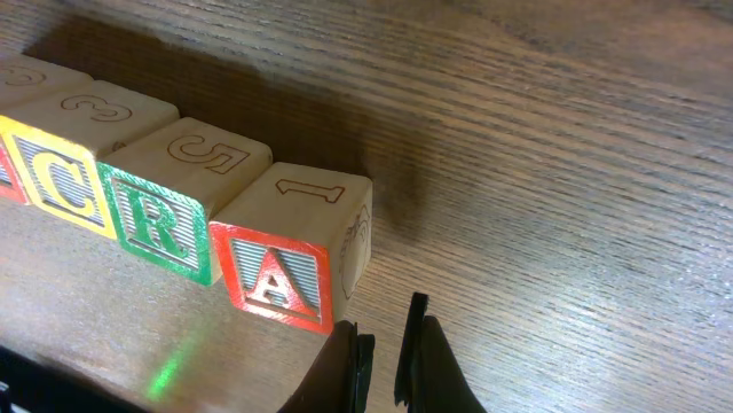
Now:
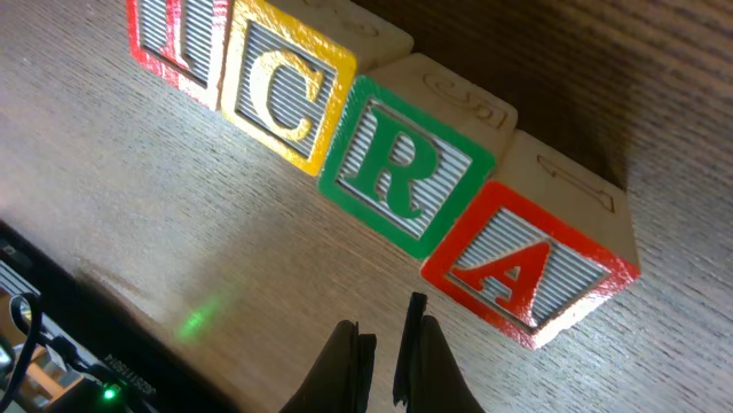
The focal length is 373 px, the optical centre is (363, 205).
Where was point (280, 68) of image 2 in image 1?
[51, 164]
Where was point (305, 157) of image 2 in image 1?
[103, 226]
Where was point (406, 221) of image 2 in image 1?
[184, 259]
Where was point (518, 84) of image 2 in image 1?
[259, 124]
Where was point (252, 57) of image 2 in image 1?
[30, 160]
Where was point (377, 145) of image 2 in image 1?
[135, 207]
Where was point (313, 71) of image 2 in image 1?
[70, 163]
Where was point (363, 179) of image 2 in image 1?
[142, 234]
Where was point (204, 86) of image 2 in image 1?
[12, 187]
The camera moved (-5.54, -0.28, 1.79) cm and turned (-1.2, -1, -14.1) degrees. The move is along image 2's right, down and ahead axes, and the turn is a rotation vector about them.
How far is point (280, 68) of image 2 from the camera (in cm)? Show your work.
Same point in image 1: (51, 164)
Lens distortion: small
Corrected for the turn = (51, 164) rotated by (1.2, 1, 14.1) degrees = (80, 83)
Disparity in x = 80 − 280 = -200 px
Pixels from centre = 80 − 363 = -283 px
Depth = (focal length × move right − pixels from centre × move ahead) / disparity = (373 × (-5.54) − (-283) × 1.79) / (-200) = (-2066.42 − (-506.57)) / (-200) = -1559.85 / (-200) = 7.8 cm
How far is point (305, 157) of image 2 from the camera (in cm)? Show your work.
Same point in image 1: (103, 226)
Lens distortion: small
Corrected for the turn = (103, 226) rotated by (1.2, 1, 14.1) degrees = (116, 156)
Disparity in x = 116 − 305 = -189 px
Pixels from centre = 116 − 363 = -247 px
Depth = (focal length × move right − pixels from centre × move ahead) / disparity = (373 × (-5.54) − (-247) × 1.79) / (-189) = (-2066.42 − (-442.13)) / (-189) = -1624.29 / (-189) = 8.6 cm
